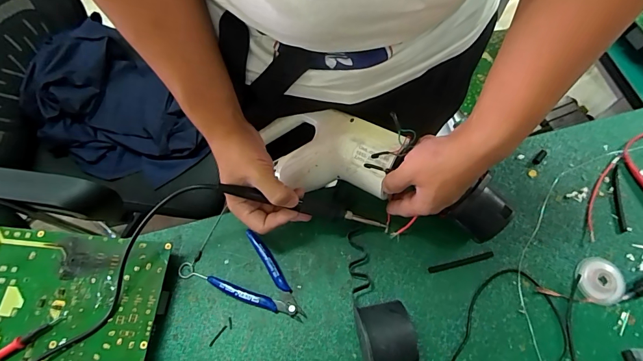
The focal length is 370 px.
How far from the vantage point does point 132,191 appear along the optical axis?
829 millimetres

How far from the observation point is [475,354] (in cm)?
40.9

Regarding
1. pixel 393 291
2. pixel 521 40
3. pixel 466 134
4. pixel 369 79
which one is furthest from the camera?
pixel 393 291

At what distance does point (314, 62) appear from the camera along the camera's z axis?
0.390 m

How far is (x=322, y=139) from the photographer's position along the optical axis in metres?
0.465

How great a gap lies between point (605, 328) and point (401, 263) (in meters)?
0.237

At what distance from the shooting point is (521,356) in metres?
0.409

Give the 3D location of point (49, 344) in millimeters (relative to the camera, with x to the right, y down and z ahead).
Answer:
(-302, 182, 406)

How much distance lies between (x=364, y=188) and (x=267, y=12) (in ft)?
0.743

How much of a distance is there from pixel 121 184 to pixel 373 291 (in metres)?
0.672

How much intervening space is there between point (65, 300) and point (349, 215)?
34.4cm

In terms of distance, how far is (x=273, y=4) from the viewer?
0.919 feet

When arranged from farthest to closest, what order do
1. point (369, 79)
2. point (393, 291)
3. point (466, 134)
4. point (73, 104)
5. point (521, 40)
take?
point (73, 104)
point (393, 291)
point (369, 79)
point (466, 134)
point (521, 40)

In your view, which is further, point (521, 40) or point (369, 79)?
point (369, 79)

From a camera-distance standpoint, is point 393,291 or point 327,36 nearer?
point 327,36

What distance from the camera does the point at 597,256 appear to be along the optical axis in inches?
17.33

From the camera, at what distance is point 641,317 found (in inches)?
16.32

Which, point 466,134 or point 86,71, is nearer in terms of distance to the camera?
point 466,134

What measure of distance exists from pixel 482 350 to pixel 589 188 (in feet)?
0.828

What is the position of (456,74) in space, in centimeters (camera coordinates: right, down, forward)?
(18.0, -14.1, 48.8)

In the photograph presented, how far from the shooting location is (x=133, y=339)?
0.404 m

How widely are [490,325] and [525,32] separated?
31.6 centimetres

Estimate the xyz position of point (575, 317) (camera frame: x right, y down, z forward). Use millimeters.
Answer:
(290, 157, 418)
